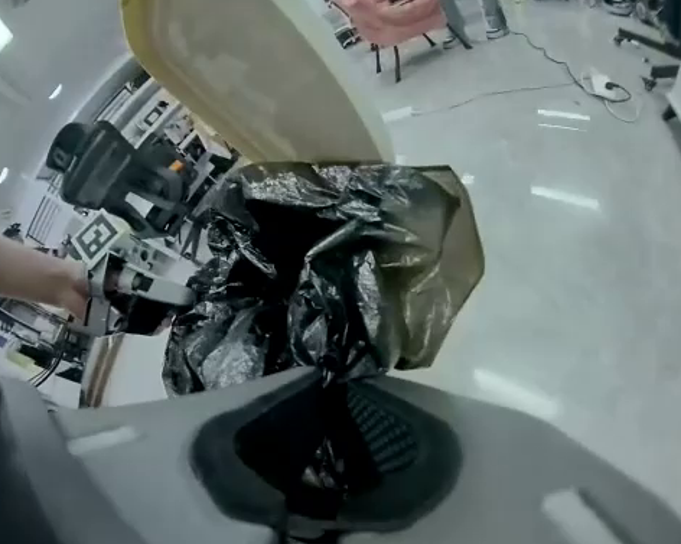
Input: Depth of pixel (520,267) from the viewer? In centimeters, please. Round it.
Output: 42 cm
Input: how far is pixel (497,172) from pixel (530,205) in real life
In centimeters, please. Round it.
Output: 16 cm
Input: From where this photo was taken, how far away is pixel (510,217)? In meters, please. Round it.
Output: 0.48 m
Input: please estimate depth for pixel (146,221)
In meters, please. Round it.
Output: 0.98 m
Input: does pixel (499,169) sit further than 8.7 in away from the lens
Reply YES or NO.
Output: YES
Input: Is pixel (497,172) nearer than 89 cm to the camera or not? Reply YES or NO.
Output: YES
